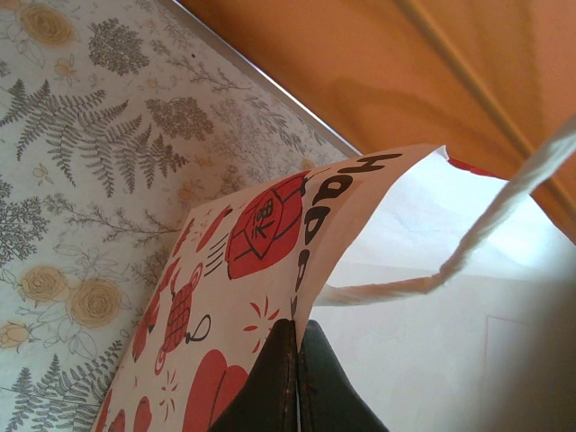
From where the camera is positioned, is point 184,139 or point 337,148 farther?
point 337,148

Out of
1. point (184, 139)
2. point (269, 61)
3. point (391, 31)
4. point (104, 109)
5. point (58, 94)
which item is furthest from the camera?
point (269, 61)

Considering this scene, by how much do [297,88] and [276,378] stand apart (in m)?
0.497

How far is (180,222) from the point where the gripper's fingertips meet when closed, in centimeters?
28.1

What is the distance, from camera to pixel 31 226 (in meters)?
0.275

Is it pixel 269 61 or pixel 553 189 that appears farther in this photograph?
pixel 553 189

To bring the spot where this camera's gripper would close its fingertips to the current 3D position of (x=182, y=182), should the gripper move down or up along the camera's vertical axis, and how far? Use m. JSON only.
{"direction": "up", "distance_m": 0.067}

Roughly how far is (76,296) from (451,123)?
506mm

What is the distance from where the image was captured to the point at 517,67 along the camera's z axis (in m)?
0.411

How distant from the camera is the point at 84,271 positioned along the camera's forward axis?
11.44 inches

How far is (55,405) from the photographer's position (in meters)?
0.259

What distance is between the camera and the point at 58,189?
0.292 metres

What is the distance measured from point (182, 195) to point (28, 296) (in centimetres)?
15.4

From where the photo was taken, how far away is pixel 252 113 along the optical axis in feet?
1.458

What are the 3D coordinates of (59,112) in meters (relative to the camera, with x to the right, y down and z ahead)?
(-0.202, -0.091, 0.306)

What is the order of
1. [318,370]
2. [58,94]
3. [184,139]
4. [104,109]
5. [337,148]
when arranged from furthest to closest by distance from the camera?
[337,148], [184,139], [104,109], [58,94], [318,370]

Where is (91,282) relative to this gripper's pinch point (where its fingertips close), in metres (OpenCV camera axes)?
(-0.167, 0.023, 0.197)

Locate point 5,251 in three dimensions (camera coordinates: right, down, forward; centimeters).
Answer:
(-21.3, 2.7, 26.2)

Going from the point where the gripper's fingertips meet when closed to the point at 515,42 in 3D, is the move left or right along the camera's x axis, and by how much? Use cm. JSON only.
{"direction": "right", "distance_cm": 25.1}

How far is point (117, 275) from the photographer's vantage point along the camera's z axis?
306 mm

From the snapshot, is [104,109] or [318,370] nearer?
[318,370]

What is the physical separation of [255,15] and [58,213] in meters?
0.320

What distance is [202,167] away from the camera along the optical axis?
0.383 metres

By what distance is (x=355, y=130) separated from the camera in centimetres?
56.0

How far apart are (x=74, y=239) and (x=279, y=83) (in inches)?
13.57

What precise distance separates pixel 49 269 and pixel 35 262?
0.037 feet

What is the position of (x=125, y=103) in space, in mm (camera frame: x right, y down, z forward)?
(-161, -111, 345)
